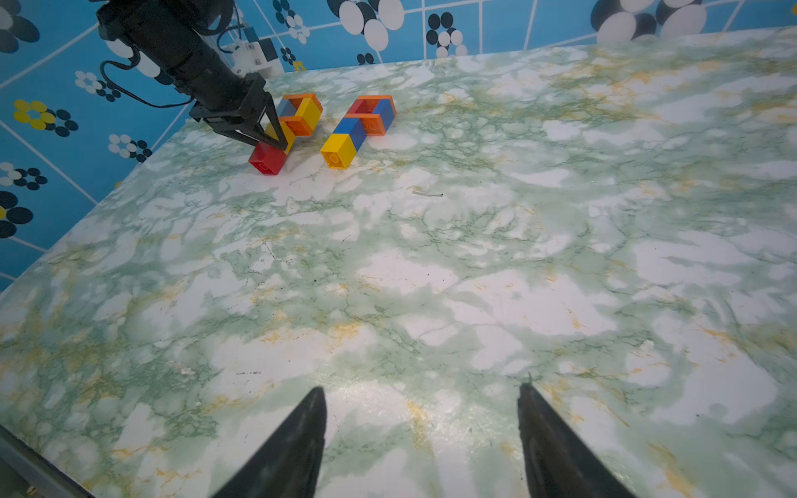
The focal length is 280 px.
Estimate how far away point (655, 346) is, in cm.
22.2
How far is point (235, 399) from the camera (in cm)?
26.3
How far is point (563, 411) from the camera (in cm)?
21.0
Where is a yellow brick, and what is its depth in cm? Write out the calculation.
Position in the image: (338, 151)
Edges: (329, 166), (349, 136)
Apparent span = √((349 - 329)² + (166 - 136)²) = 36 px
True span ≈ 5.3 cm
Depth = focal length · true span / apparent span = 280 · 5.3 / 36 = 41.2 cm
